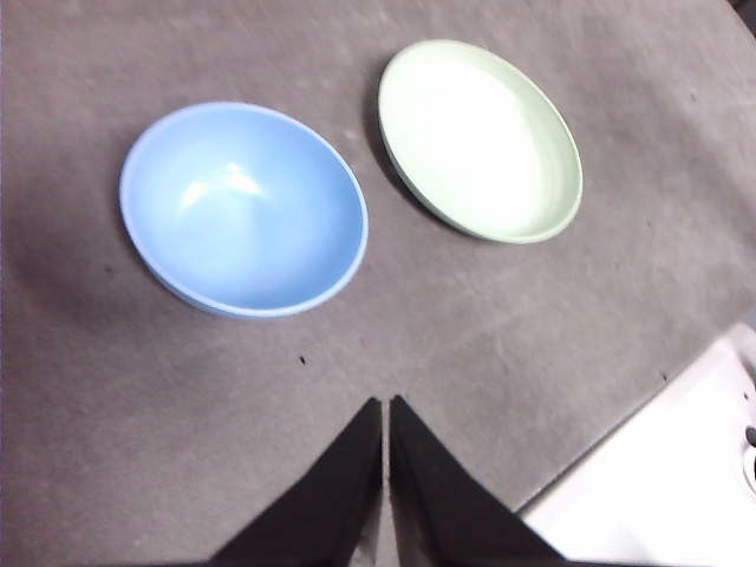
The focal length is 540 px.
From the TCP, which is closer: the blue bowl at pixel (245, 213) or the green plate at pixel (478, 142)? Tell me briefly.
The nearer one: the blue bowl.

